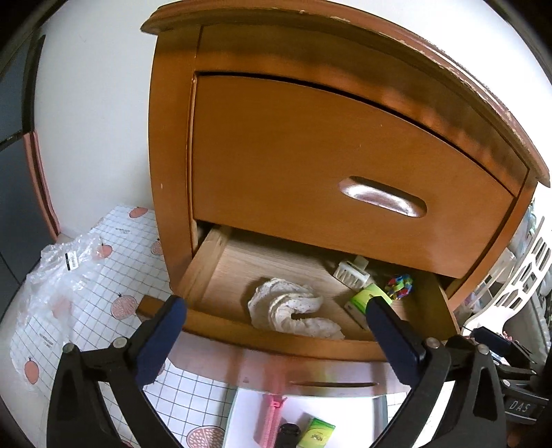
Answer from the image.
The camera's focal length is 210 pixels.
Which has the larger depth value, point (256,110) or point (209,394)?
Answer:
point (209,394)
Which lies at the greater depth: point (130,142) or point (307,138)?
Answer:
point (130,142)
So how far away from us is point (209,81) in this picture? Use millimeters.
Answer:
about 131 mm
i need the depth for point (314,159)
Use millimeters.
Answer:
about 164 mm
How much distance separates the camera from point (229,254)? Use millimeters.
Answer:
about 321 mm
